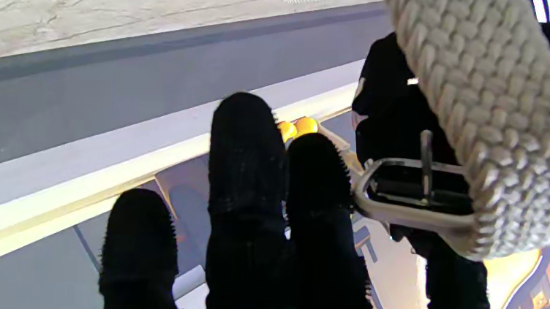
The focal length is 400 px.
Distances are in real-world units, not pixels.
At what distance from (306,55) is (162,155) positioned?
26.4cm

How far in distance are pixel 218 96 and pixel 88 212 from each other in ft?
0.632

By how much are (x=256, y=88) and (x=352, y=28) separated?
239 millimetres

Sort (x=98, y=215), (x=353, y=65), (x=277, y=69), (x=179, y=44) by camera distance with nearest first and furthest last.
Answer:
(x=98, y=215) < (x=179, y=44) < (x=277, y=69) < (x=353, y=65)

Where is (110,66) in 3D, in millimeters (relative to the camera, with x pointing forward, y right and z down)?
(433, -161, -86)

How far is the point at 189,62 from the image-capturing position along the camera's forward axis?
0.482 metres

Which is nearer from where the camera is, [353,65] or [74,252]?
[74,252]

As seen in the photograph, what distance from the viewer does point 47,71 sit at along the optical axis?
40.1cm

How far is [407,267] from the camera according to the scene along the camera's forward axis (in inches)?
22.75

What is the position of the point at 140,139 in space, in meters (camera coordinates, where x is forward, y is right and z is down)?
(0.425, -0.132, -0.014)

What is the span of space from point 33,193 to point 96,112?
9.5cm

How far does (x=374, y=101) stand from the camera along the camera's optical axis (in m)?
0.155

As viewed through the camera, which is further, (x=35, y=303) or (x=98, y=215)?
(x=98, y=215)

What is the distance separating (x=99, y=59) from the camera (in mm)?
429

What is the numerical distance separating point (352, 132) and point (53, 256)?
40.3 centimetres

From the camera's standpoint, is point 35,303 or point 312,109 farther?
point 312,109

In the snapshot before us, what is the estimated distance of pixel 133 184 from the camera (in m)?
0.407

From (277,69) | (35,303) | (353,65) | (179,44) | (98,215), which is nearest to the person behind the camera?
(35,303)

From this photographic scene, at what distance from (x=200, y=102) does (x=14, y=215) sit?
0.683 ft

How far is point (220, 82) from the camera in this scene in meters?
0.496

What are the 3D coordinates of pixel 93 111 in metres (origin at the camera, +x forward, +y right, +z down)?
(0.411, -0.170, -0.039)

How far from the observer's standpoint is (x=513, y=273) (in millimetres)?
746

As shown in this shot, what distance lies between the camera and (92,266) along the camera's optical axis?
0.368 m
